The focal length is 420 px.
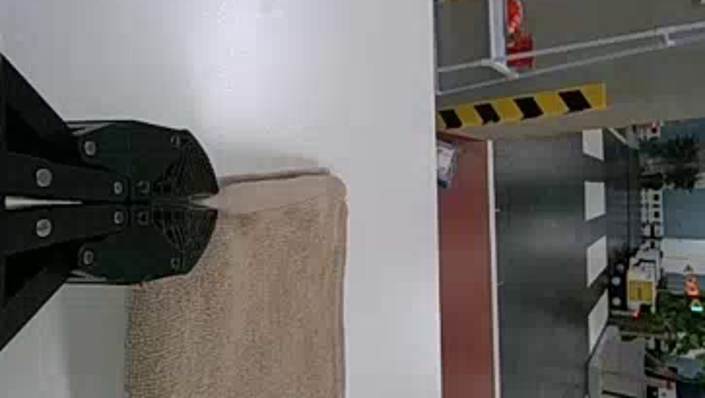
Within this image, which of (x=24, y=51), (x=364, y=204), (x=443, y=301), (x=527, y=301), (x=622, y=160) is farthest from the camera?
(x=622, y=160)

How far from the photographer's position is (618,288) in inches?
292.63

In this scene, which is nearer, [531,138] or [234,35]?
[234,35]

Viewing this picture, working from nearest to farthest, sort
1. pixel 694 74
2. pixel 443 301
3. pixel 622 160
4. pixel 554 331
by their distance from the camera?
pixel 694 74
pixel 443 301
pixel 554 331
pixel 622 160

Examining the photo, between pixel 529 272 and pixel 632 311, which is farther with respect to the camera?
pixel 632 311

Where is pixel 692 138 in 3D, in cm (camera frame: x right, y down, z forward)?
(954.6, -168.9, 1158.5)

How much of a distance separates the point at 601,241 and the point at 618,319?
155.6cm

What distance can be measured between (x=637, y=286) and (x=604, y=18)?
23.109 feet

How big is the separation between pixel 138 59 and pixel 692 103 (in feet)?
7.085

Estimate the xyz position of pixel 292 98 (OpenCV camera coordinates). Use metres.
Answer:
(-0.044, -0.074, 0.308)

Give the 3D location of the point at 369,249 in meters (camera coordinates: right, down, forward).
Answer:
(0.016, 0.045, 0.378)

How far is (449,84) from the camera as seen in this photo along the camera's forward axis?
2.030m

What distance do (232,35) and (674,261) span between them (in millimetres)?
15155

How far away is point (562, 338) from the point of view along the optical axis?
449.4cm

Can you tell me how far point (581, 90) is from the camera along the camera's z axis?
1.694m

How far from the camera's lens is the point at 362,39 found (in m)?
0.374

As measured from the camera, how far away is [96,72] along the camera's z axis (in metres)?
0.206

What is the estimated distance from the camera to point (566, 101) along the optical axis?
1749mm

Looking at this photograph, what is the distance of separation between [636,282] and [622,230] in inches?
93.73

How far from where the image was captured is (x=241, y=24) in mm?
275

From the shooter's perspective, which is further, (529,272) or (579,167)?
(579,167)

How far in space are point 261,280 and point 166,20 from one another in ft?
0.537

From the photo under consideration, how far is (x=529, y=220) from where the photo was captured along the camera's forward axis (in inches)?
143.49
